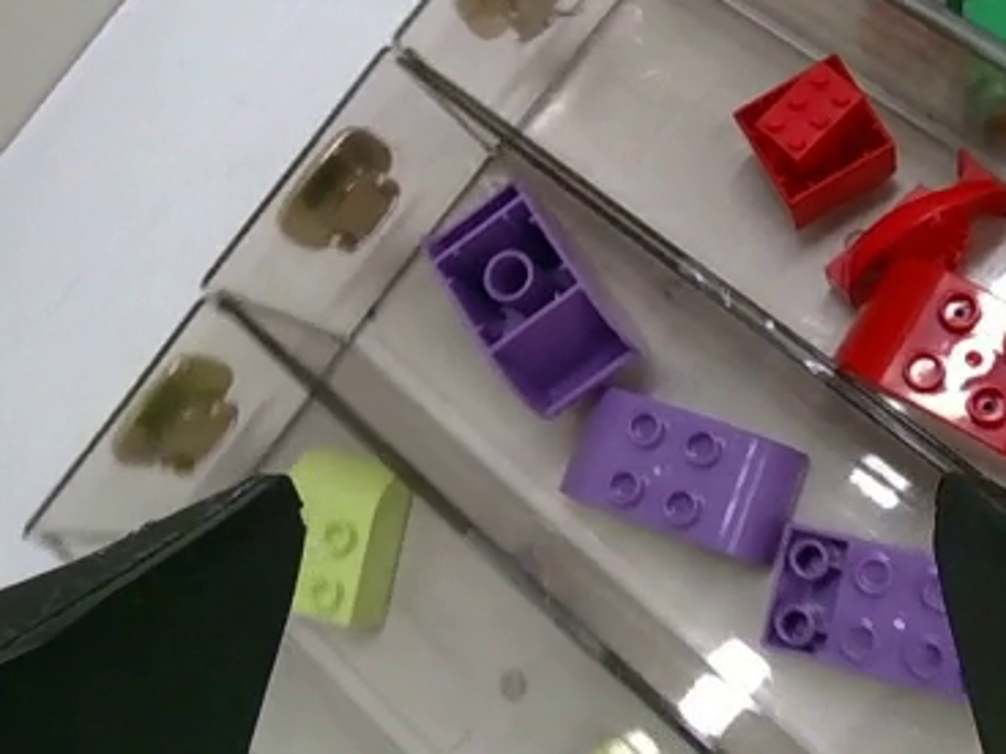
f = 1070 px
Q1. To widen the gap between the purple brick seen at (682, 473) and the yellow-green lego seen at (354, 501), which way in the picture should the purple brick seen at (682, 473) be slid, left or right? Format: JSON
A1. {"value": "right"}

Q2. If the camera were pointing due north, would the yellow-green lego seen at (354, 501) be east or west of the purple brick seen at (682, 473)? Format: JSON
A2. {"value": "west"}

